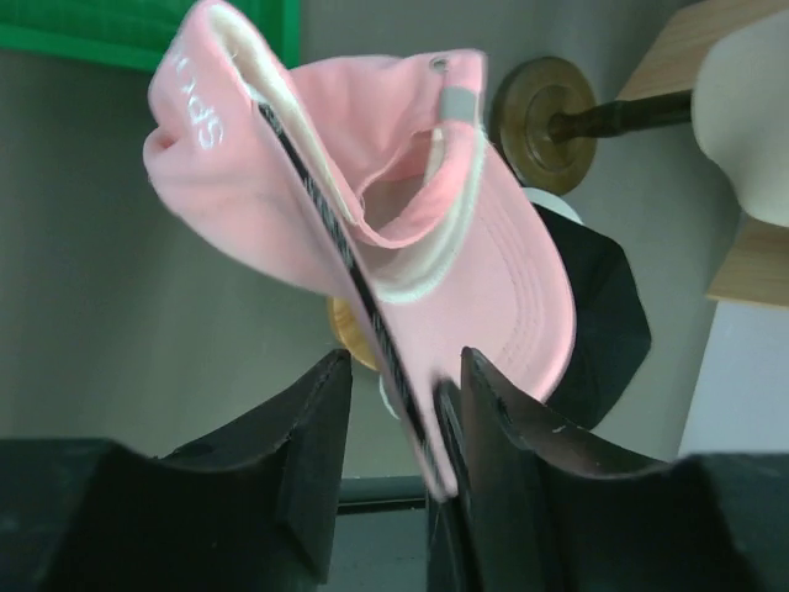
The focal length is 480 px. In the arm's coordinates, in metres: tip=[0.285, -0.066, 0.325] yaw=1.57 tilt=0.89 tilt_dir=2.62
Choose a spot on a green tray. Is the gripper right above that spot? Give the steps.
Green tray: at (127, 33)
Where the gripper would land: (221, 279)
Offset right in the picture ≈ -0.059 m
Offset up in the picture ≈ 0.186 m
Picture right, in the arm's axes = (cos(yaw), sin(yaw)) = (cos(1.57), sin(1.57)) = (0.001, 1.000)
Picture up, in the arm's axes = (-sin(yaw), cos(yaw)) = (-1.000, 0.001)
Move = offset right × picture right + offset up × picture up = -0.059 × (0.001, 1.000) + 0.186 × (-1.000, 0.001) = (-0.186, -0.059) m
Goal = tip + move = (0.285, -0.066) + (-0.186, -0.059) = (0.099, -0.125) m
Length of the move = √((-0.186)² + (-0.059)²) = 0.195 m
Lined up (within 0.02 m)? 0.195 ≥ 0.02, so no
